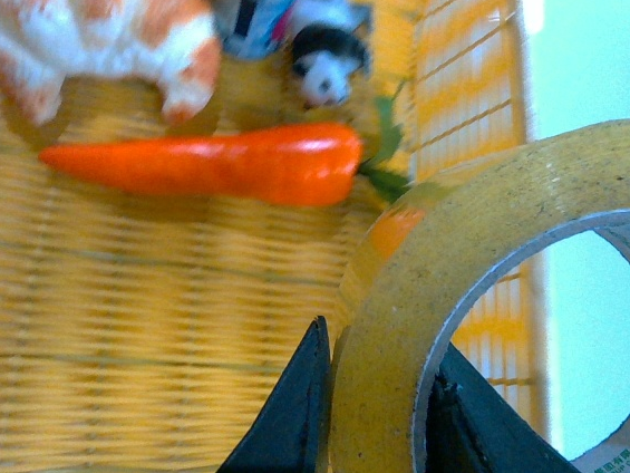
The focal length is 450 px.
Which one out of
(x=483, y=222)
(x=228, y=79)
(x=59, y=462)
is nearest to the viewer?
(x=483, y=222)

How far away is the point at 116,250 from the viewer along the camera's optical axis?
0.737 feet

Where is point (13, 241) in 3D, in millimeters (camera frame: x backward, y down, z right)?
(-213, 2, -143)

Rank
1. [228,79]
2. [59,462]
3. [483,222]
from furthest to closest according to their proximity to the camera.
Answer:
[228,79], [59,462], [483,222]

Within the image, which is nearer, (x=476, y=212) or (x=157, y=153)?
(x=476, y=212)

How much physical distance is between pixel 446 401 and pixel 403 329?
0.045ft

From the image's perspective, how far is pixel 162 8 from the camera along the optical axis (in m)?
0.200

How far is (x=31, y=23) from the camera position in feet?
0.604

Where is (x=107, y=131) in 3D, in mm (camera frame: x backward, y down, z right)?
(-232, -54, -107)

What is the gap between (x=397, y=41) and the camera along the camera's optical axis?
0.294m

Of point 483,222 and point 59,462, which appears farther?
point 59,462

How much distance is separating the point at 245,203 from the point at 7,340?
128 millimetres

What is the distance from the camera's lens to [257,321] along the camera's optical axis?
0.769ft

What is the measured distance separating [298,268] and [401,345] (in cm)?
17.4

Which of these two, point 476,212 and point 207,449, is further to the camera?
point 207,449

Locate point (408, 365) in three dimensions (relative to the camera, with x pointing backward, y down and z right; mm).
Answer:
(-74, 22, 16)

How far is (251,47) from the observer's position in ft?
0.805

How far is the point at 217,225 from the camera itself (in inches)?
9.46

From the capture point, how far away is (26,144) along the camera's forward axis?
0.223 m

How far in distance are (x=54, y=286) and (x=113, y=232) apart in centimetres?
3.6

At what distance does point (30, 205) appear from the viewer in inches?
8.60

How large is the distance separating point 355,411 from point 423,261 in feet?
0.092

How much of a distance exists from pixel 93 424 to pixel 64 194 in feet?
0.364
